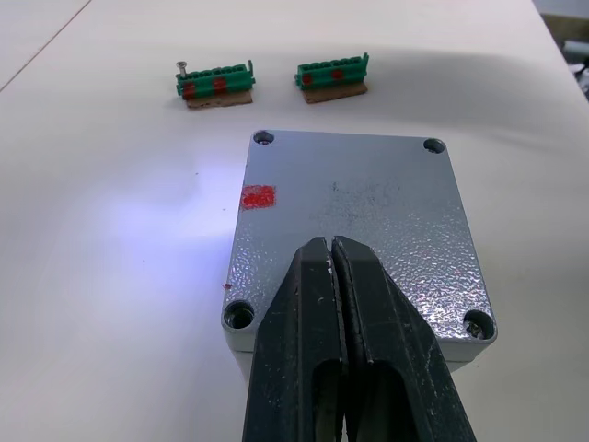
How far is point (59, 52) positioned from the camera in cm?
23.2

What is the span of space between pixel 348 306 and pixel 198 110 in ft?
0.56

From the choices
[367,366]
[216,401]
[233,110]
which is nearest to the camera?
[367,366]

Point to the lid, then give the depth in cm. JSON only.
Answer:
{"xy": [386, 211], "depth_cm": 11.4}

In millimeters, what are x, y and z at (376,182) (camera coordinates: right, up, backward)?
(27, 13, -121)

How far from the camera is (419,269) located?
10.1cm

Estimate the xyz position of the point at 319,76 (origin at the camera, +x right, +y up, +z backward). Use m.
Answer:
(0.014, 0.084, -0.209)

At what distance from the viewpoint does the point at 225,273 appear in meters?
0.14

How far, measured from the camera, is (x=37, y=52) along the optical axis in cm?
23.3

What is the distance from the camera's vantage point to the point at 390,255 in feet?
0.34

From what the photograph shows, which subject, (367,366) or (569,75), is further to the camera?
(569,75)

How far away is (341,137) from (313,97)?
0.289 feet

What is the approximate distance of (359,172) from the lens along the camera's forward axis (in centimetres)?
12.3

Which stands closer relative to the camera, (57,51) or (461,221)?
(461,221)

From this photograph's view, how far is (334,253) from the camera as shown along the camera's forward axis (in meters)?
0.10

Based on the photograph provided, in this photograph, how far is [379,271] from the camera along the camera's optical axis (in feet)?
0.27

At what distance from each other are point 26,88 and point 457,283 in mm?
251

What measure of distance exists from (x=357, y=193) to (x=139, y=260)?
0.293ft
